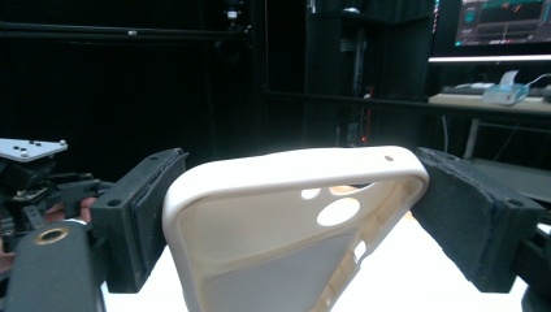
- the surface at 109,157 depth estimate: 45.6 inches
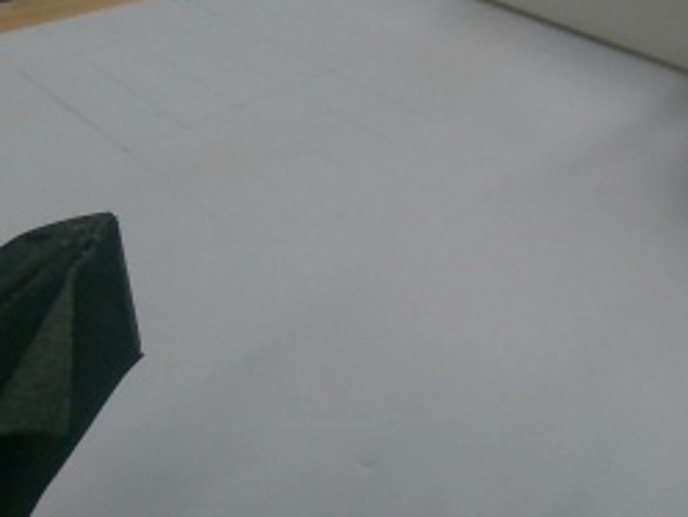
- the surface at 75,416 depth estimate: 3.0 inches
